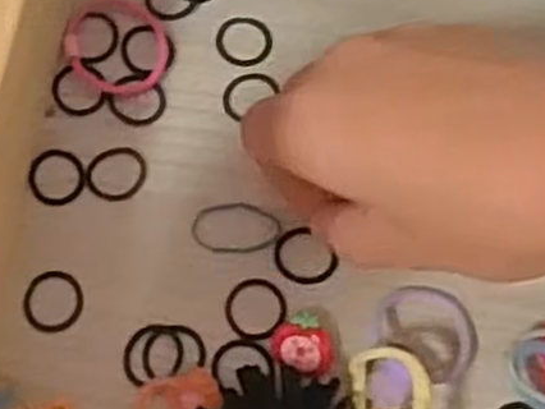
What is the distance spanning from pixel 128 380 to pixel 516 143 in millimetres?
147

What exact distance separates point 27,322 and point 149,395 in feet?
0.156

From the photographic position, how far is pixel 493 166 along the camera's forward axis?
24.5 cm

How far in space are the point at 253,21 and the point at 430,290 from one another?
116 mm

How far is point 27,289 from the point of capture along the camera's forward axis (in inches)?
12.64

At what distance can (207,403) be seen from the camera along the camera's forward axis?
0.306m

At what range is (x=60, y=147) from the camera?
339 millimetres

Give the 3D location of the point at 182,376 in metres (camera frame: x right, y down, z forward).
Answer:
(-0.029, 0.055, 0.314)

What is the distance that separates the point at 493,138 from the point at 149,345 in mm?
136

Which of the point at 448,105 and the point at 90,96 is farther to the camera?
the point at 90,96

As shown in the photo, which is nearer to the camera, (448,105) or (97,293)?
(448,105)

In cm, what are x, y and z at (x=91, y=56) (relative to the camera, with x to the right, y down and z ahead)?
(-6.7, -5.4, 34.9)

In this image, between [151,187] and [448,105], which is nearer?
[448,105]

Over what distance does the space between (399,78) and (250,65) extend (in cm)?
10.9

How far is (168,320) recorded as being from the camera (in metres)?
0.323

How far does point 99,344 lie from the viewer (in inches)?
12.54

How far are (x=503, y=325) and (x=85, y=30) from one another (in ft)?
0.584

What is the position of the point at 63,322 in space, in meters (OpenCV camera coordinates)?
(-0.069, 0.039, 0.319)

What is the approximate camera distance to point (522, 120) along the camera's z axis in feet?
0.793

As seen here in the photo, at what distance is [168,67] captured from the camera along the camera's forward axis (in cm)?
35.0

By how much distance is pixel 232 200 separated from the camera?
13.28 inches
